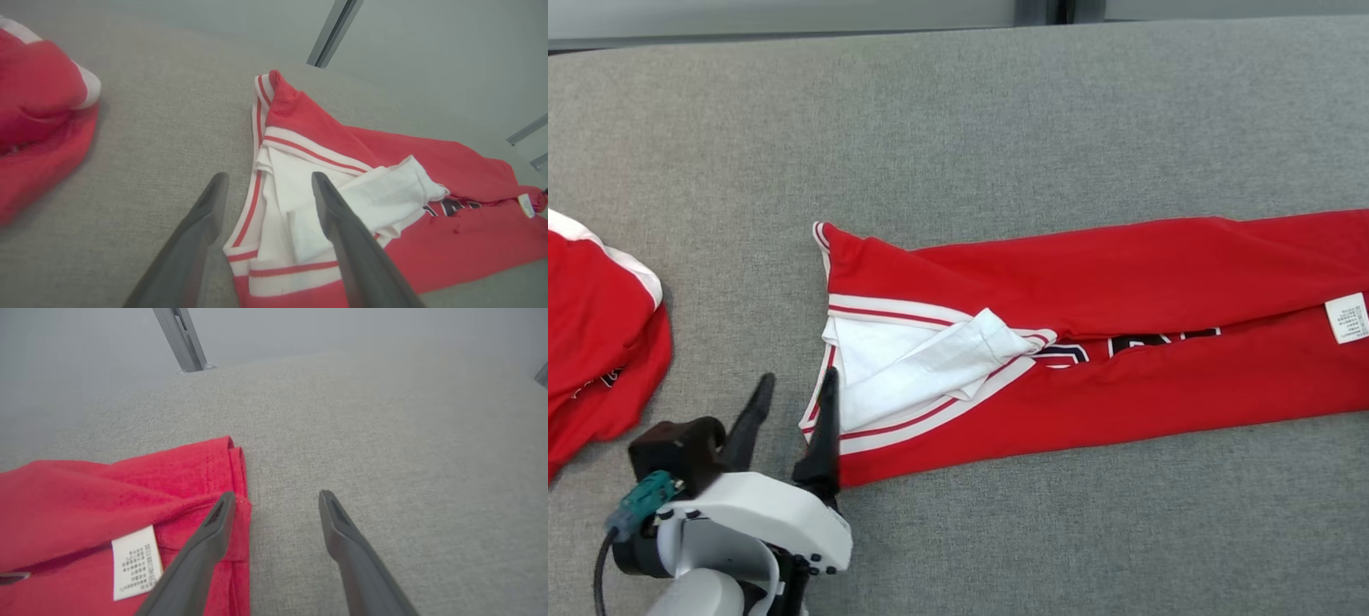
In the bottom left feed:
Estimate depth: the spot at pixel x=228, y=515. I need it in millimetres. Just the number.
92

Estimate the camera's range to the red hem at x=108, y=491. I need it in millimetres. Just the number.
125

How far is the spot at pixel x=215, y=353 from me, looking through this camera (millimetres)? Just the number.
551

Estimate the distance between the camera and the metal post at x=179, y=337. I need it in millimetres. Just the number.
514

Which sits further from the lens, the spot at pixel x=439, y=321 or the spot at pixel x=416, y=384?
spot at pixel x=439, y=321

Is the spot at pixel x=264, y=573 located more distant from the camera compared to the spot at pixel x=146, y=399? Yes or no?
No.

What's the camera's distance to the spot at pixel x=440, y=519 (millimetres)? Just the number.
121

